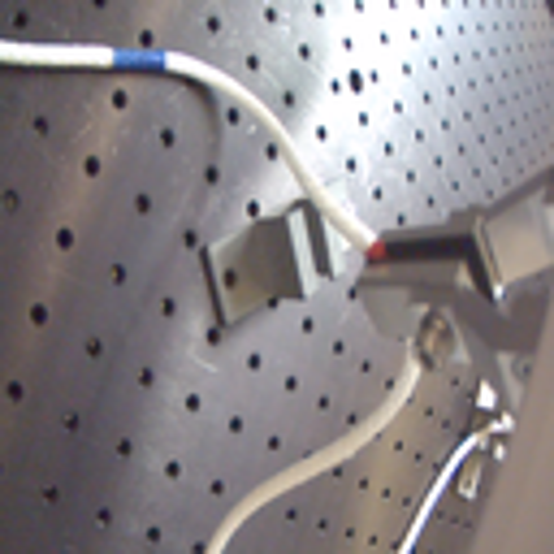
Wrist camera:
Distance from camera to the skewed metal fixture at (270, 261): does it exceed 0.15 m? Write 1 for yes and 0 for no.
1
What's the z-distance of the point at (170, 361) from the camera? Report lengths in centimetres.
Looks like 19.2 cm.
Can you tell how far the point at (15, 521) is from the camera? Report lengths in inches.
Roughly 5.9 in from the viewpoint.
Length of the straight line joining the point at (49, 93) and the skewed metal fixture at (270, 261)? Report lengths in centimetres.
Around 11.2 cm.
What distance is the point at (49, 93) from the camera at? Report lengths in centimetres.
The point at (49, 93) sits about 15.8 cm away.
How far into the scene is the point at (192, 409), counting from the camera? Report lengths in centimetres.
Somewhere near 20.3 cm.
